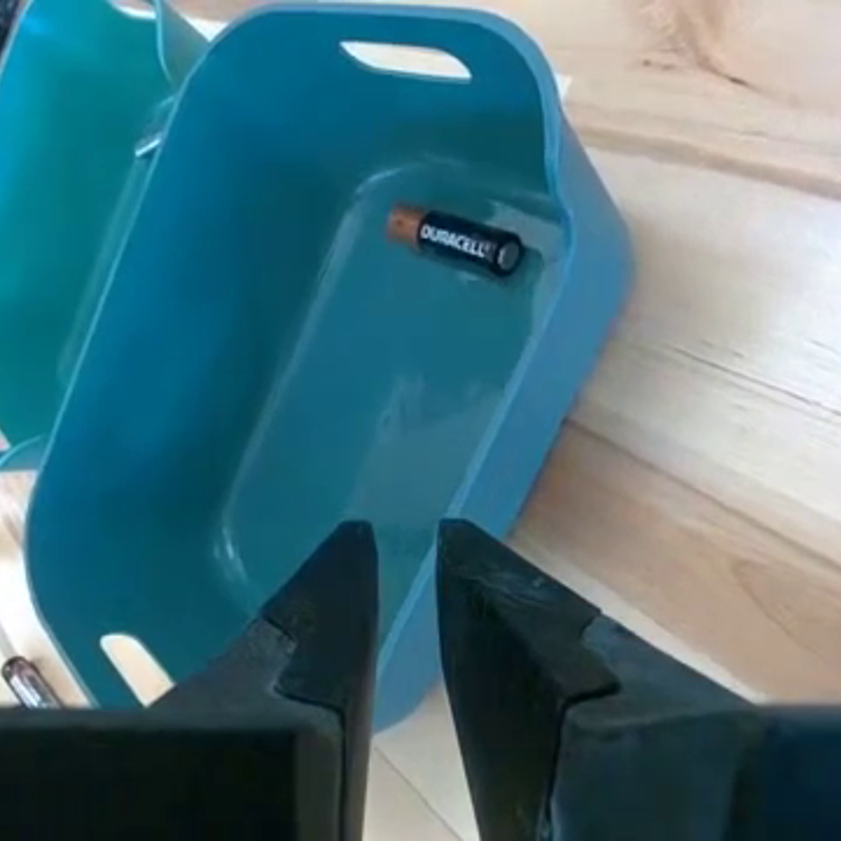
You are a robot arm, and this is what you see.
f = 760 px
How deep is the dark battery at 459,241 relative to the fingertips, in the gripper's pointing direction? Use a full sentence. -> Counting only the direction the gripper points, the dark battery at 459,241 is ahead of the jaw tips by 5.9 in.
Does the direction the gripper faces take it within 0.8 in of the dark battery at 459,241? -> no
